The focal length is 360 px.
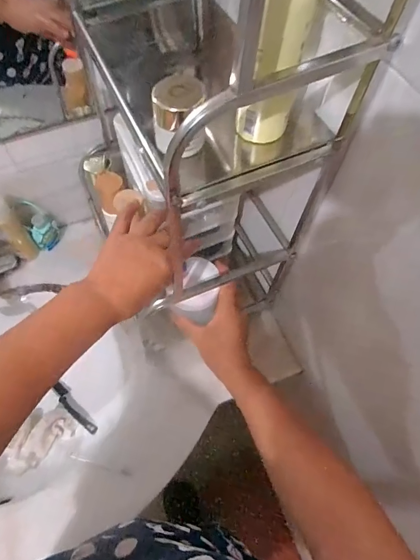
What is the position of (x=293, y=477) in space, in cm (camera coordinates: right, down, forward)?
(8.5, 20.7, 38.4)

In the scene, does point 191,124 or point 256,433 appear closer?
point 191,124

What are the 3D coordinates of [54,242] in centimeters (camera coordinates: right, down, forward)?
(-30.0, -7.2, 66.1)

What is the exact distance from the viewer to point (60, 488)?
49.1 cm

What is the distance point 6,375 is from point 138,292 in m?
0.140

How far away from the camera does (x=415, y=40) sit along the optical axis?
0.806 ft

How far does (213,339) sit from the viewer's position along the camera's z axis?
469mm

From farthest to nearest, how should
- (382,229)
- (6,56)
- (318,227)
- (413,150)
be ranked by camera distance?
1. (6,56)
2. (318,227)
3. (382,229)
4. (413,150)

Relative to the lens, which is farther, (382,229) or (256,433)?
(256,433)

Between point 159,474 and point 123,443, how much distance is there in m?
0.068

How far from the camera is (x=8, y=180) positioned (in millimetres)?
562

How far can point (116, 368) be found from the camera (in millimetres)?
723

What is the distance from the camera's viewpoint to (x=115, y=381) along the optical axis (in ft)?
2.326

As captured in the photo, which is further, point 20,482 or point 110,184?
point 20,482

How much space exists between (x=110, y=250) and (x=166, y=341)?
0.748ft

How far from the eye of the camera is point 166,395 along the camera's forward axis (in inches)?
21.49

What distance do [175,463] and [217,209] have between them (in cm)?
37.4

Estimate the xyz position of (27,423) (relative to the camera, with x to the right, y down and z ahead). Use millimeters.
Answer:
(-337, 264, 624)

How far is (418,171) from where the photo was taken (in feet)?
0.929

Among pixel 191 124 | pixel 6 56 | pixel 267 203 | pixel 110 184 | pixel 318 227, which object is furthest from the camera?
pixel 6 56

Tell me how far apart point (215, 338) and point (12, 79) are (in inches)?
35.61

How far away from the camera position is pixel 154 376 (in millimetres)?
555

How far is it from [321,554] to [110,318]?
0.292 m
